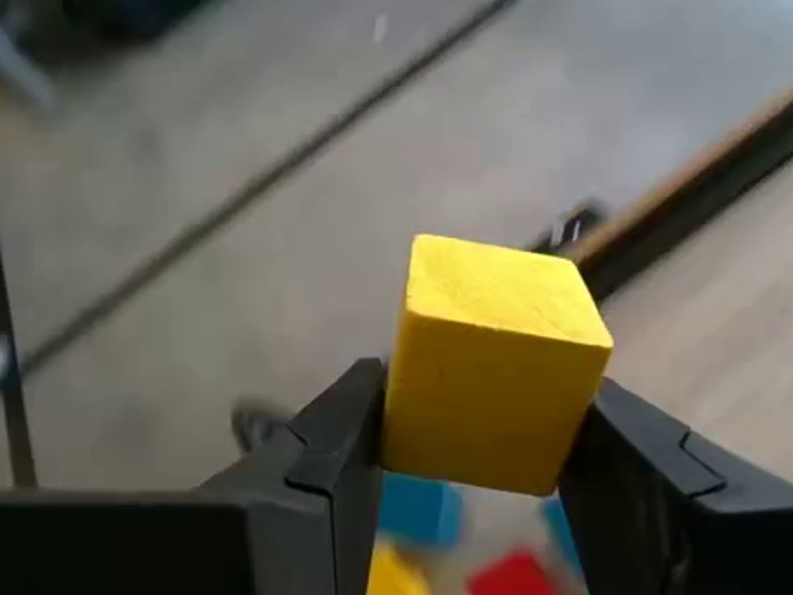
Suppose the image is rotated 180 degrees. Which of the yellow block at [502, 354] or the blue block at [421, 502] would end up nearer the bottom edge?
Answer: The yellow block
Towing the blue block at [421, 502] and the yellow block at [502, 354] away from the lens together, is the blue block at [421, 502] the trailing one?
Answer: No
If the photo were flipped upside down, which of the yellow block at [502, 354] or the blue block at [421, 502] would end up nearer the bottom edge?
Answer: The yellow block
